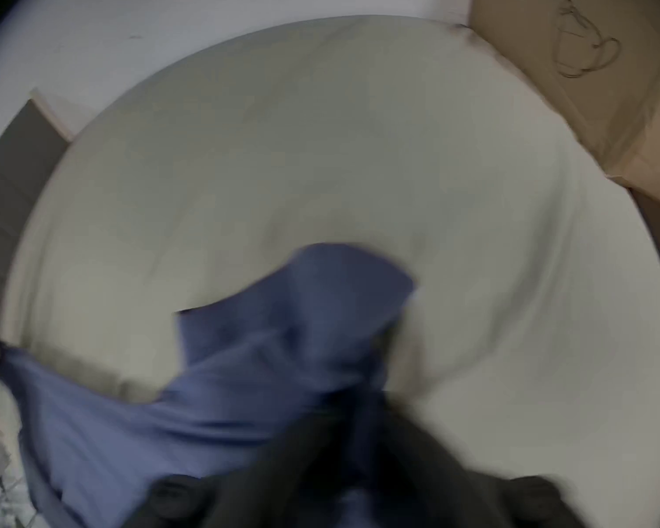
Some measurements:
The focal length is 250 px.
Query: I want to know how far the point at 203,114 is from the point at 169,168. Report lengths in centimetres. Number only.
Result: 8.7
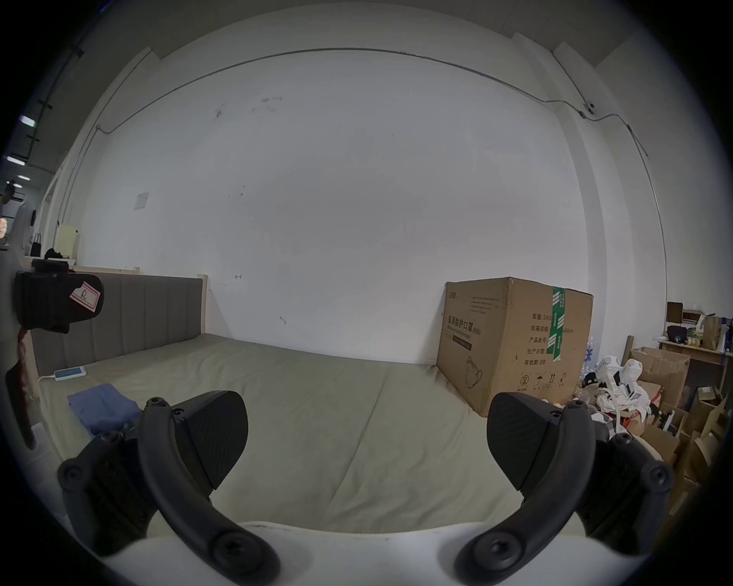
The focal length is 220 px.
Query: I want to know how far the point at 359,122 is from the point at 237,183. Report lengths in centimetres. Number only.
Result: 93.4
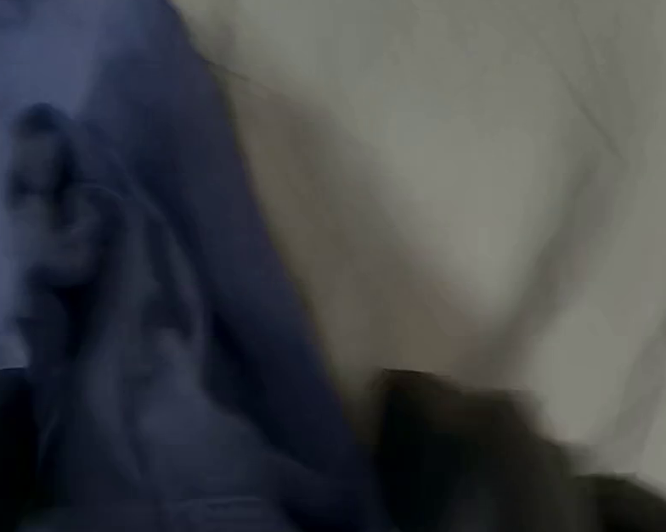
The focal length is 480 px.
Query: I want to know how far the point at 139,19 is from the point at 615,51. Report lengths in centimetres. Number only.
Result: 13.7
